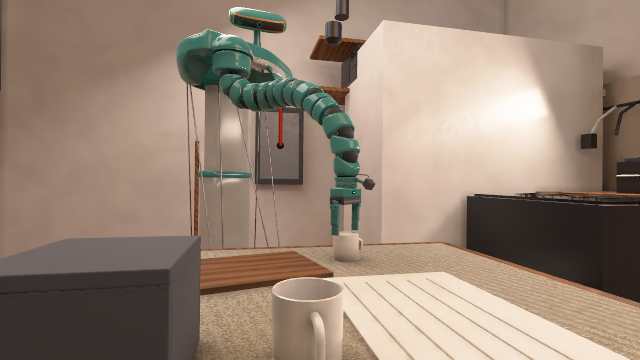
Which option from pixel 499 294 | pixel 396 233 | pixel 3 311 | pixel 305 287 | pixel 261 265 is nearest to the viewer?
pixel 3 311

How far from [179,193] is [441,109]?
220.7cm

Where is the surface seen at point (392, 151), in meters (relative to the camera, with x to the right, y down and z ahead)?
(0.435, -0.171, 1.941)

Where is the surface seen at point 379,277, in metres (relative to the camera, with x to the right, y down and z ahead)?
(0.140, 0.230, 0.763)

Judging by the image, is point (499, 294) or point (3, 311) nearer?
point (3, 311)

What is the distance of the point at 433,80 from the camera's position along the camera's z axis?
6.560 ft

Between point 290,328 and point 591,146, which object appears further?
point 591,146

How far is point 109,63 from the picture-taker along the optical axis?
2705 millimetres

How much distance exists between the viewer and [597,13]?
255.6 cm

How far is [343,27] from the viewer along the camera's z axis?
123.17 inches

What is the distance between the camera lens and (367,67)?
7.188ft

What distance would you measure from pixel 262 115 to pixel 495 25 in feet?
8.878

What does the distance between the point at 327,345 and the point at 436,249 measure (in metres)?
0.843

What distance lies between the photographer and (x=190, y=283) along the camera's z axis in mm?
384

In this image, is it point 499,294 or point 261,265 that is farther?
point 261,265

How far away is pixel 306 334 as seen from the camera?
0.359 metres

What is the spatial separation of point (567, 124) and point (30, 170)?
403.4 centimetres

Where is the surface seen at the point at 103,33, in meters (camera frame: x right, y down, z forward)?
(-1.805, -1.222, 2.696)

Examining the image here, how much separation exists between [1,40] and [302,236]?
2.897 m

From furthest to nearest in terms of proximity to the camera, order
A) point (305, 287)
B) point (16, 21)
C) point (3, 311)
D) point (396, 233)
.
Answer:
point (16, 21)
point (396, 233)
point (305, 287)
point (3, 311)

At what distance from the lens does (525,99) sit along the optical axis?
2.139m

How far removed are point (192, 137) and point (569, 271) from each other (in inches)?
107.56

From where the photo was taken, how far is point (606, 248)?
123.0cm
